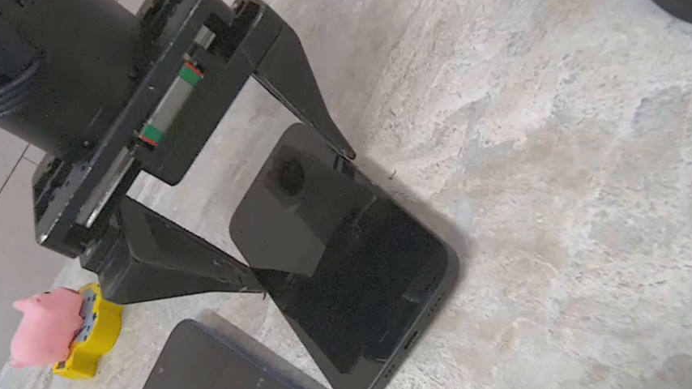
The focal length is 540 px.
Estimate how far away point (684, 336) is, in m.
0.17
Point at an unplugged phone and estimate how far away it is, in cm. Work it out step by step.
Location: (359, 274)
Endpoints: (286, 316), (388, 196)
Size in pixels = √((388 - 286)² + (316 - 196)²) = 157 px
Physical size ≈ 7.0 cm
Depth = focal length × physical size / size in pixels = 540 × 7.0 / 157 = 24.1 cm
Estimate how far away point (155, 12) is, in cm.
22.4
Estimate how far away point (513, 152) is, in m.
0.23
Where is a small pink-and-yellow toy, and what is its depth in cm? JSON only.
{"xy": [67, 331], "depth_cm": 33.2}
